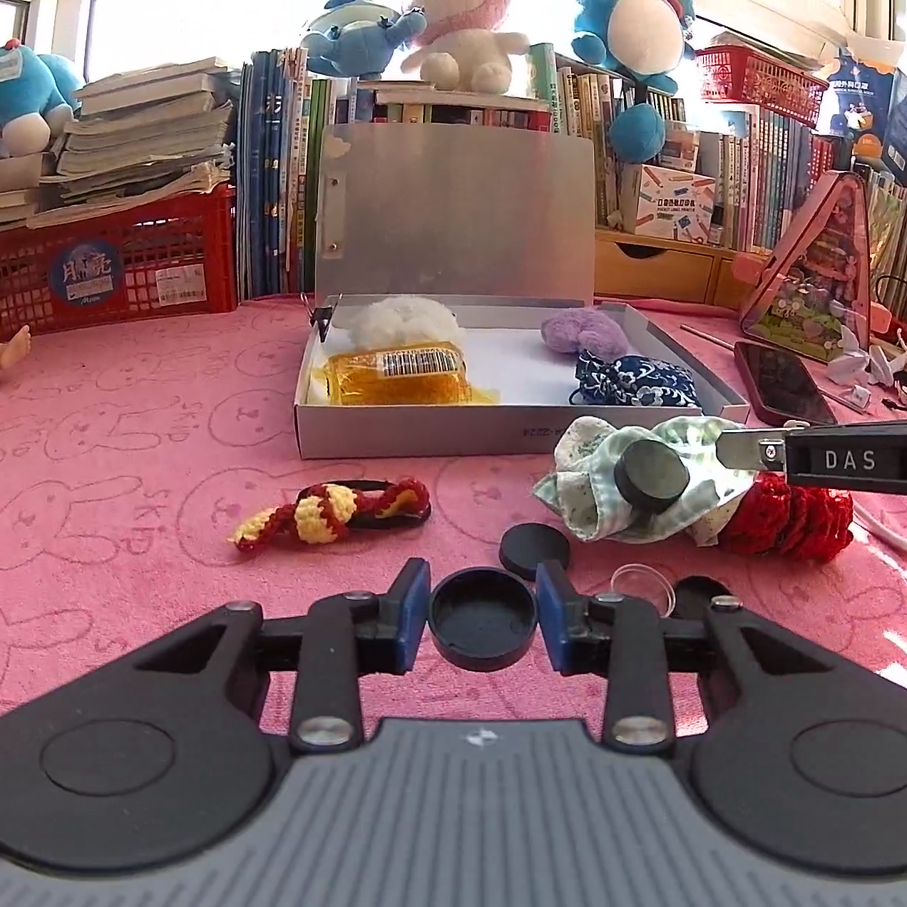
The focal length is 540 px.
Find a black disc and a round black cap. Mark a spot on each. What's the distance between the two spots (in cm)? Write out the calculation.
Black disc: at (652, 475), depth ≈ 22.4 cm
Round black cap: at (482, 626), depth ≈ 14.2 cm
Difference across the image ≈ 8.2 cm
Depth difference = 22.4 - 14.2 = 8.2 cm
Distance = √(difference across the image² + depth difference²) = √(8.2² + 8.2²) = 11.6 cm
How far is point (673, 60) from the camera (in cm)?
58.4
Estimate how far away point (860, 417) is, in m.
0.44
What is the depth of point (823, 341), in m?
0.56
